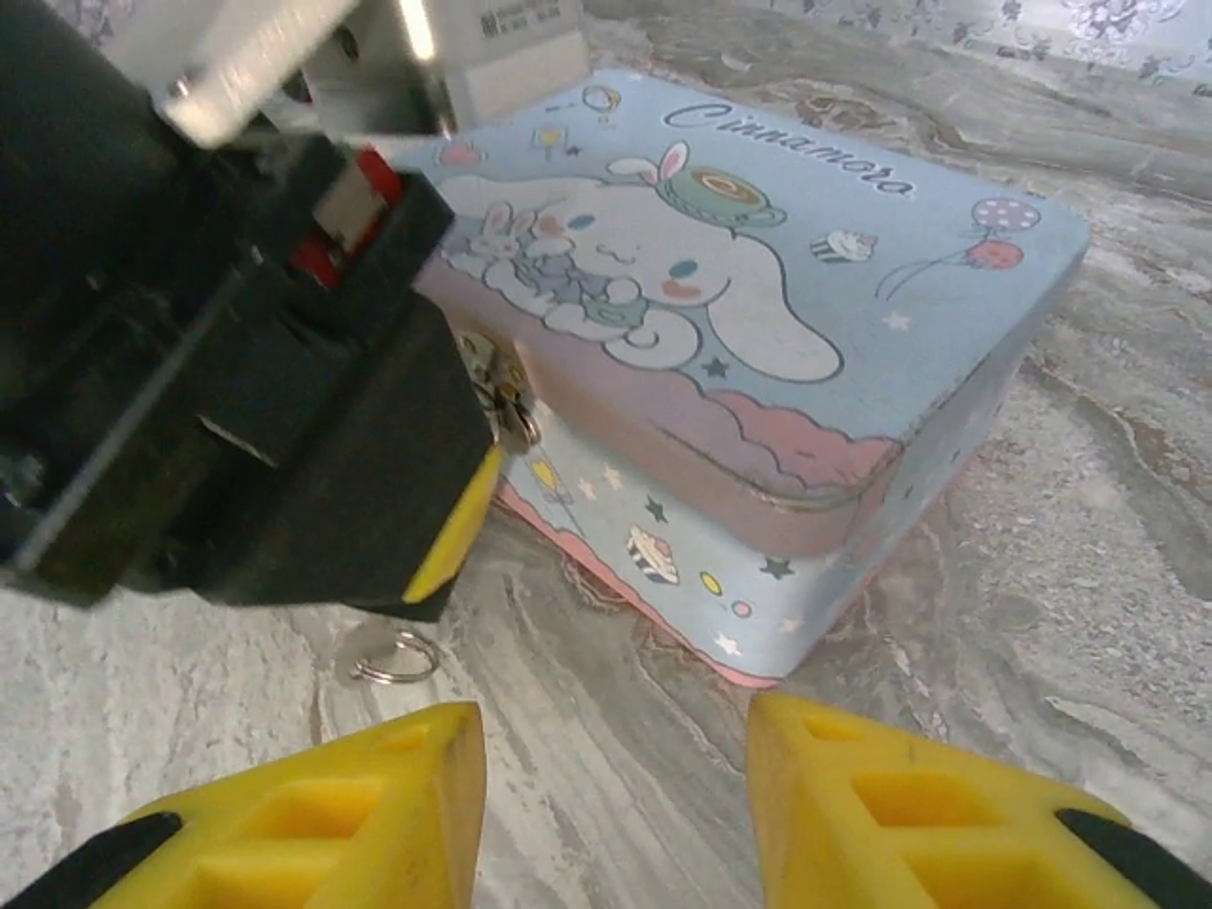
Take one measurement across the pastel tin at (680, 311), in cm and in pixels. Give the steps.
True span: about 14.2 cm
Opposite edges: (522, 515), (820, 133)
Span in the image = sqrt((820 - 522)^2 + (515 - 133)^2) = 484 px
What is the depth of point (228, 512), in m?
0.113
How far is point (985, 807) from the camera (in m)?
0.065
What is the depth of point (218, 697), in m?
0.185
